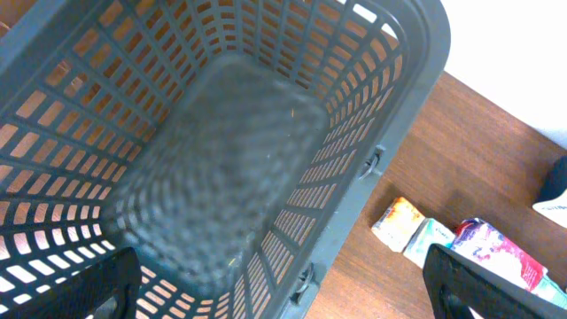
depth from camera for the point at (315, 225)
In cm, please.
around 23.6 centimeters
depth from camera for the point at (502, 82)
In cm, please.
around 50.9 centimeters
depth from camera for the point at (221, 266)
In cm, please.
around 43.9 centimeters
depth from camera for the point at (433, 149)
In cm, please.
around 52.7 centimeters
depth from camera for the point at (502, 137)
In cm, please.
around 54.2 centimeters
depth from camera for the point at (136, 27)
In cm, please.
around 30.2 centimeters
